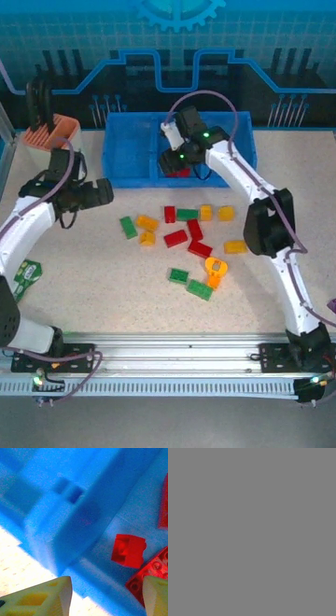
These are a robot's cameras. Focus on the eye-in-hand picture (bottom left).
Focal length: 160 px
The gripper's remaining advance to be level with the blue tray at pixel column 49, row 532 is 1 cm.
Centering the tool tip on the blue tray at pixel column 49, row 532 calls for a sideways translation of 3 cm left.
